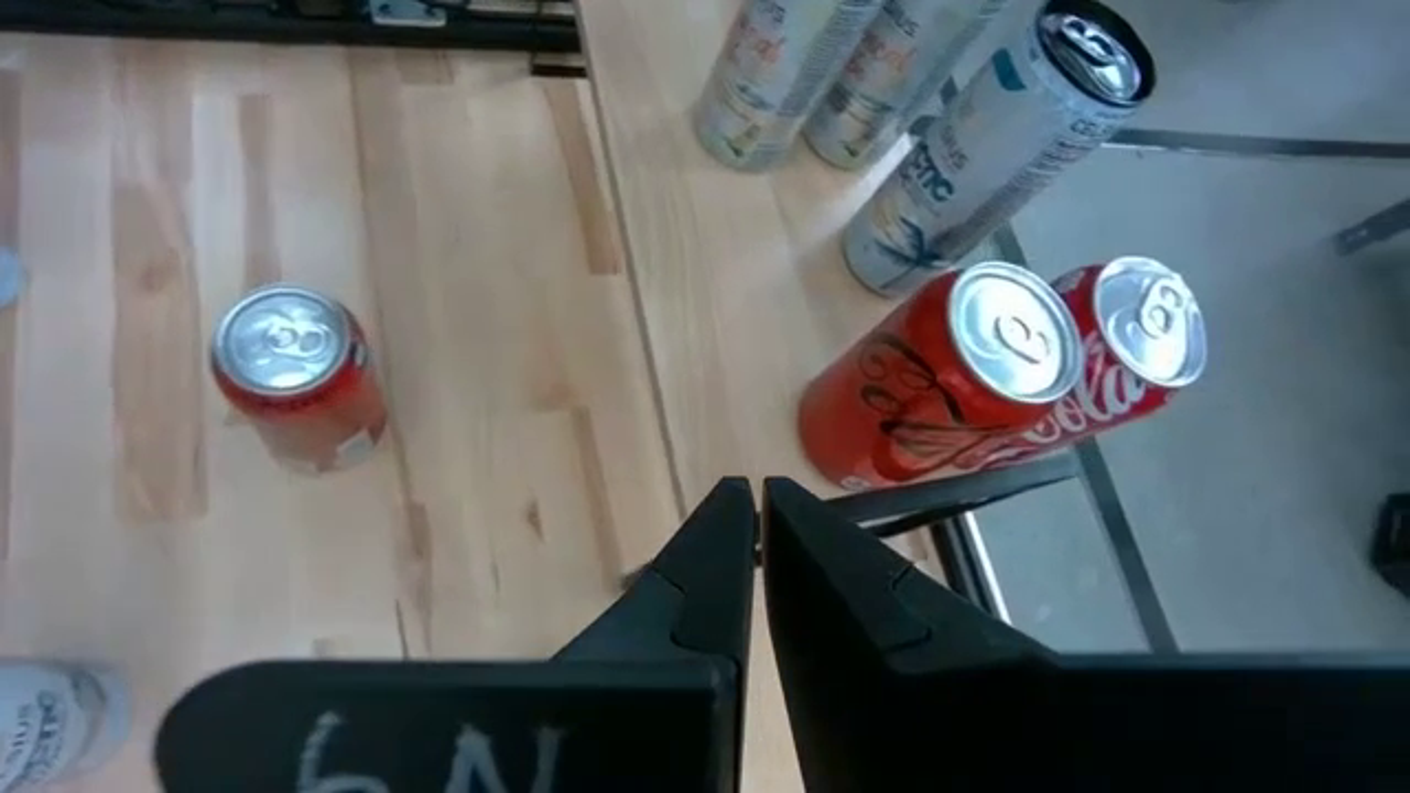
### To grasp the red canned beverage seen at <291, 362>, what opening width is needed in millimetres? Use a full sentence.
Width-wise, the red canned beverage seen at <291, 362> comes in at 60 millimetres.

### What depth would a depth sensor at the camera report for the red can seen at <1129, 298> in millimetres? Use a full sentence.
Looking through the camera, the red can seen at <1129, 298> is about 269 millimetres away.

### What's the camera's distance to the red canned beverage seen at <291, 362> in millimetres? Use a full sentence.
The photo places the red canned beverage seen at <291, 362> at a depth of 311 millimetres.

